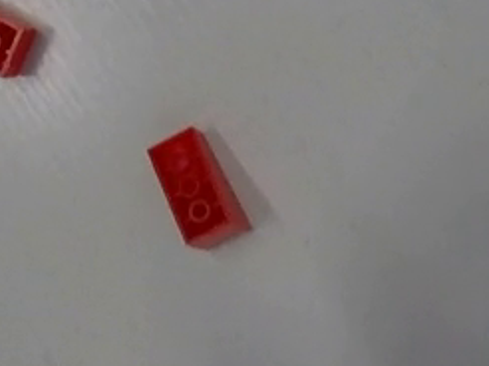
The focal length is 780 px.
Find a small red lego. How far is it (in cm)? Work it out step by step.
Position in the image: (207, 209)
Endpoints: (171, 139), (222, 241)
Size in the image = sqrt((222 - 171)^2 + (241 - 139)^2) = 114 px
True size ≈ 3.3 cm
Depth = focal length * true size / size in the image = 780 * 3.3 / 114 = 22.6 cm
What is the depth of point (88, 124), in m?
0.237
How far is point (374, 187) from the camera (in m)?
0.237
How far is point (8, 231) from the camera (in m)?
0.250
